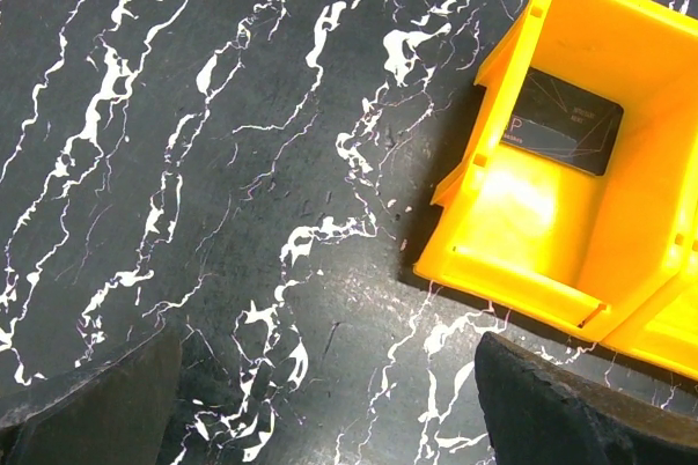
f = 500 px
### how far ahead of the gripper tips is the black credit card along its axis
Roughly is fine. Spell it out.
twenty-one centimetres

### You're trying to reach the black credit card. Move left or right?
right

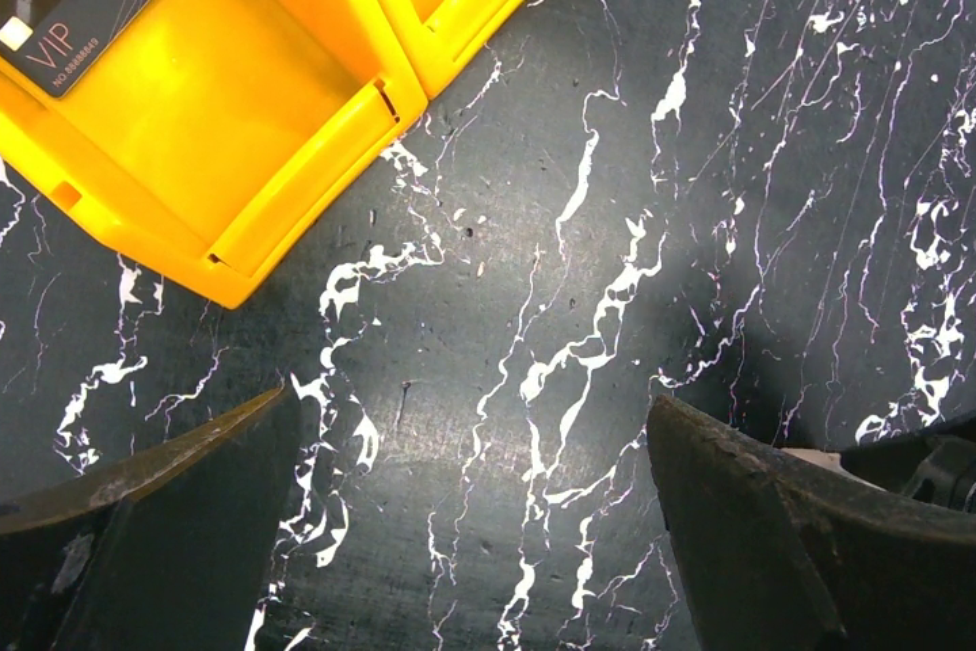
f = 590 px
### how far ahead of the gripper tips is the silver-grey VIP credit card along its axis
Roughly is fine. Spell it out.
sixteen centimetres

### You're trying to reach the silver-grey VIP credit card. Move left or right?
left

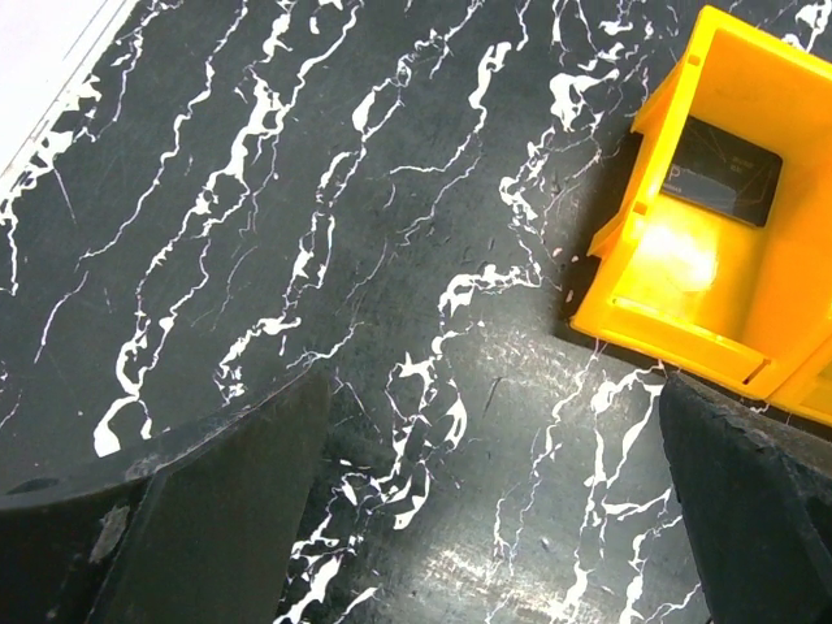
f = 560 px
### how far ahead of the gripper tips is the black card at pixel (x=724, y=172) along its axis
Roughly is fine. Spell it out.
twenty-two centimetres

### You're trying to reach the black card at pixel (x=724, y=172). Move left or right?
right

